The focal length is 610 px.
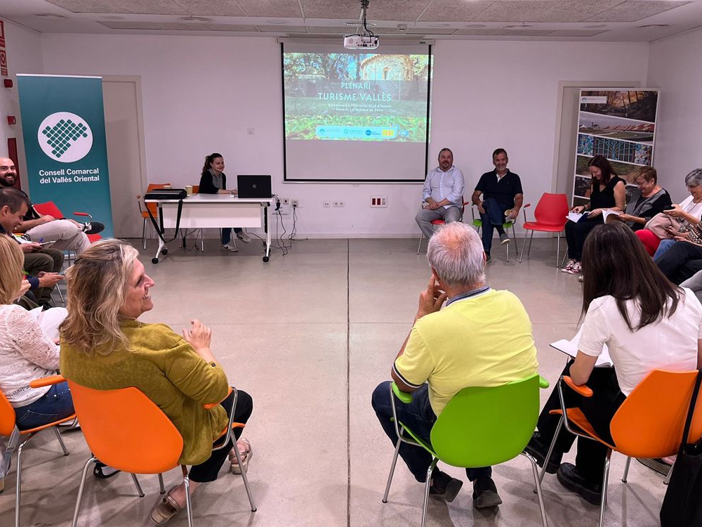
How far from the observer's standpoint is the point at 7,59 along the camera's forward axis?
7.18 m

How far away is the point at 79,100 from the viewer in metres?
6.93

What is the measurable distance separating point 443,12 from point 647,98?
10.6 feet

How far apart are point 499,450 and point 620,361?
0.56m

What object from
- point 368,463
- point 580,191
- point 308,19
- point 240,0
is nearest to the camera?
point 368,463

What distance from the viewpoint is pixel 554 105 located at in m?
8.53

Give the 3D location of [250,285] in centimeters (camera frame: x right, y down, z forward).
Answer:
(-101, 22, 621)

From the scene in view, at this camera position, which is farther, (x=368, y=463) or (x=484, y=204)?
(x=484, y=204)

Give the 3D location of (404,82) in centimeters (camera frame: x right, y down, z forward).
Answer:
(74, -252, 848)

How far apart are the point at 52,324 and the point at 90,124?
4.82 meters

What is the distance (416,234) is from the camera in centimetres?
890

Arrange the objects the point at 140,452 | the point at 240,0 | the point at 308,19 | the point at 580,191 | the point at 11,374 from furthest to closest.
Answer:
the point at 580,191
the point at 308,19
the point at 240,0
the point at 11,374
the point at 140,452

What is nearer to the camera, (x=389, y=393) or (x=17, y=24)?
(x=389, y=393)

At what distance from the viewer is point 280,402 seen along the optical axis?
3.59 meters

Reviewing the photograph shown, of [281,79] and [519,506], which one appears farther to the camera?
[281,79]

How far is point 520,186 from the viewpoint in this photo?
25.2 feet

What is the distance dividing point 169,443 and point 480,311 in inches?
45.0

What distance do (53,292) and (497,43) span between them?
6.37 m

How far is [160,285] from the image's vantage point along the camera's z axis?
6.19m

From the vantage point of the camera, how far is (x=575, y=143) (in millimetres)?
8566

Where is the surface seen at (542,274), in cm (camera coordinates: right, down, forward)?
(214, 12, 672)

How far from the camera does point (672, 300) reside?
2175 mm

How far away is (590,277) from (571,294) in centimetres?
374
